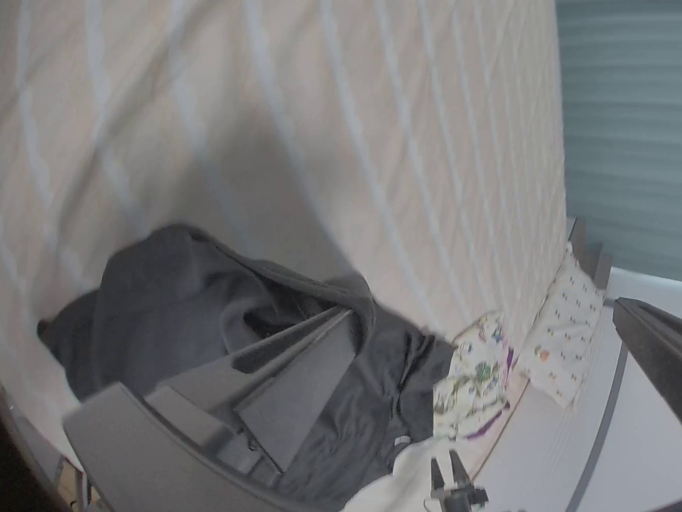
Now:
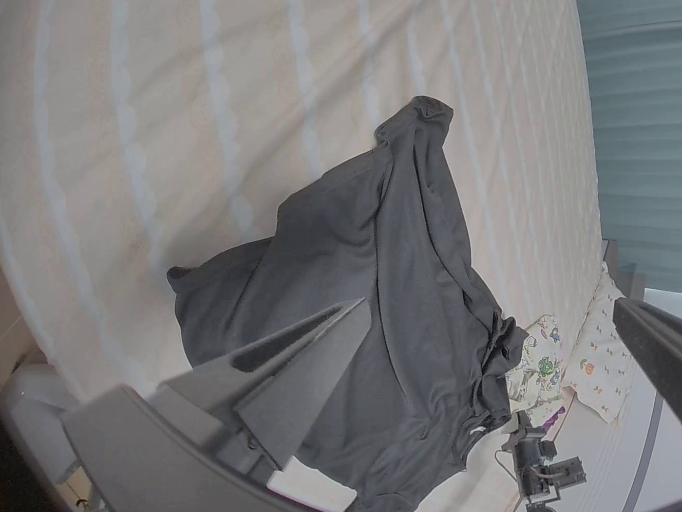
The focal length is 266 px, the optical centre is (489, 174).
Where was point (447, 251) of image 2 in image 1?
[324, 280]
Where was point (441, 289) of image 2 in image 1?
hidden
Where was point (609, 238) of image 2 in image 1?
[576, 216]
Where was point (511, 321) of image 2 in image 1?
[430, 339]
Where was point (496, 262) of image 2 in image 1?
[410, 275]
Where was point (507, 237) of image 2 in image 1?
[425, 245]
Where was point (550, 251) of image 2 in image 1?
[494, 246]
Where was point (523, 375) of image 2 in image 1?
[453, 384]
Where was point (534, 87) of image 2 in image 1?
[474, 56]
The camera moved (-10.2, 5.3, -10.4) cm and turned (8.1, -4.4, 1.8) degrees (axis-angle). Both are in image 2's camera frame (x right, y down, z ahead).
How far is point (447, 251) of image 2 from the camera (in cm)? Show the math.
Same point in image 1: (324, 280)
Lens distortion: too large to triangulate
Depth by eye ≈ 35.1 cm
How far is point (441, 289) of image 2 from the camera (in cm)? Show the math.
Same point in image 1: hidden, so can't triangulate
Depth by eye ≈ 34.8 cm
